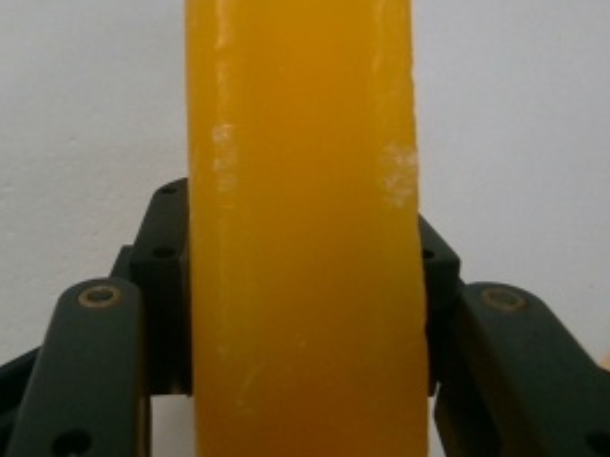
For the log: distance between the point at <574, 310> and the point at <428, 77> in millimeters? No need to be exact.
85mm
distance camera the point at <375, 77>
[millimeters] No need to be exact.
76mm
Which sits further from the lens, the point at <5, 291> or the point at <428, 77>?
The point at <428, 77>
Work out how far the point at <243, 280> is from the camera's viewpoint. [millimeters] No need to be exact.
73mm
The point at <151, 275> from the point at <5, 291>, distance in millimeters? No need to be exact.
84mm
I'd like to know which is nearer the camera: the point at <8, 398> or the point at <574, 310>.
The point at <8, 398>
